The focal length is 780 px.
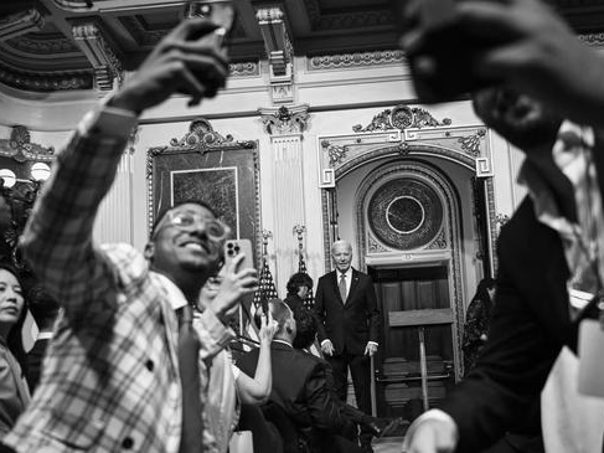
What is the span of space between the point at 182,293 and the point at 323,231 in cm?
855

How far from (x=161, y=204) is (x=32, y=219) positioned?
375 inches

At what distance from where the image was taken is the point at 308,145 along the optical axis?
1107 centimetres

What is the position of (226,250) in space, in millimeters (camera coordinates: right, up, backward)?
(-236, -74, -2436)

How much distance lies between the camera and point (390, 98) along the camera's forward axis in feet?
36.2

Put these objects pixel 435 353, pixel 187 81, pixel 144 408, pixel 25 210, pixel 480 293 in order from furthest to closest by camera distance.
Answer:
pixel 435 353, pixel 480 293, pixel 25 210, pixel 144 408, pixel 187 81

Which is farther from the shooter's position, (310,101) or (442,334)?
(442,334)

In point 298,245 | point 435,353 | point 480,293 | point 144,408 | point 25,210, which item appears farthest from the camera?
point 435,353

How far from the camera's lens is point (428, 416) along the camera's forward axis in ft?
5.14

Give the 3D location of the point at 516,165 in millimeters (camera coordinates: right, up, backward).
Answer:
(2898, 821, -10599)

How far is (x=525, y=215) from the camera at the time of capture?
1593 mm

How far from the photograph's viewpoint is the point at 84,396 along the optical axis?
169 cm

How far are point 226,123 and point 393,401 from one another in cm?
519

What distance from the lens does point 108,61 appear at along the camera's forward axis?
10915mm

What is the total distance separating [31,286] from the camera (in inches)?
166

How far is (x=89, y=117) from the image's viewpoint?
147cm

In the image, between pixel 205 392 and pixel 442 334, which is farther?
pixel 442 334

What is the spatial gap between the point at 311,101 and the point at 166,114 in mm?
2096

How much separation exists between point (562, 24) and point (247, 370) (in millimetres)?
3869

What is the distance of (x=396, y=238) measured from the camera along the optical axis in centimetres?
1276

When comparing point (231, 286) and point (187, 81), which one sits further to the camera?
point (231, 286)

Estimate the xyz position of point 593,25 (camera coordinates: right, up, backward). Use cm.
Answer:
(400, 276, -1079)

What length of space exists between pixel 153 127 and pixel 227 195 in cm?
152
